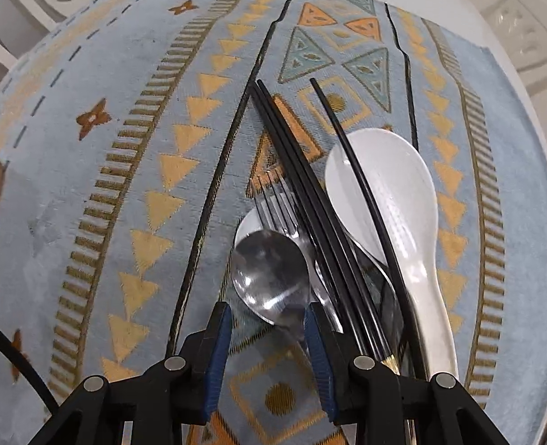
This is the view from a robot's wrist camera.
Tell me how far into the scene the spot at pixel (x=113, y=126) sits, measured from the camera.
=> 18.6 cm from the camera.
what is distance of the spot at pixel (x=96, y=57) to the camera
=> 21.9 cm from the camera.
Please tell me the depth of the spot at pixel (x=265, y=21) as seen from the camera.
=> 23.2 cm from the camera.
Range to the spot at pixel (x=350, y=368)?
=> 7.3 cm, roughly.
Is the spot at pixel (x=295, y=137) nearer to the point the photo was taken from than the spot at pixel (x=346, y=203)?
=> No.
camera to the spot at pixel (x=137, y=161) distance pls
=> Its depth is about 17.5 cm.
